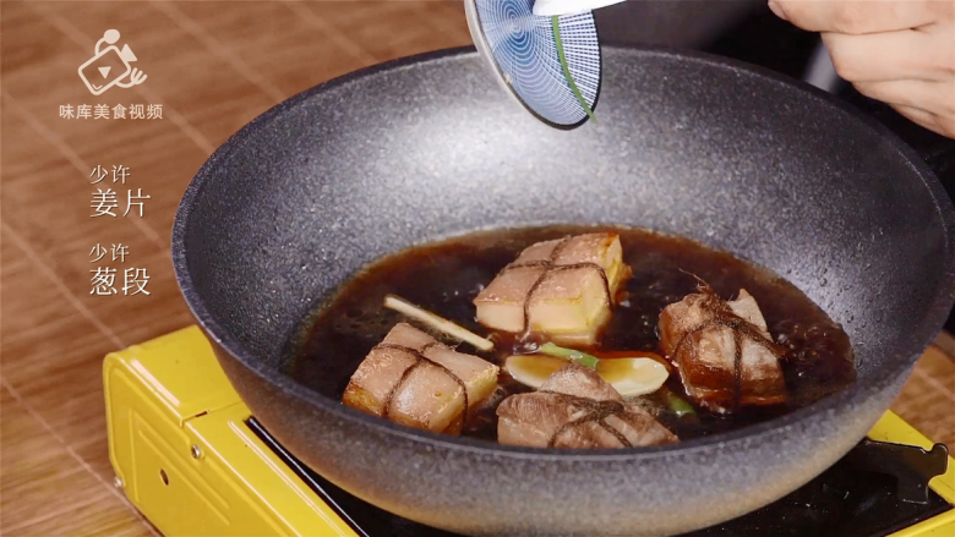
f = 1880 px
Q1. I need the length of the green onion piece located at [568, 69]. Report lengths in cm.
A1. 4.7

Q2. How far apart, point to point, are the green onion piece located at [568, 69] and the braised pork belly cube located at [577, 416]? Report lengths in cm.
A2. 17.3

Q3. How long is it, the braised pork belly cube located at [577, 416]? Report lengths in cm.
A3. 6.7

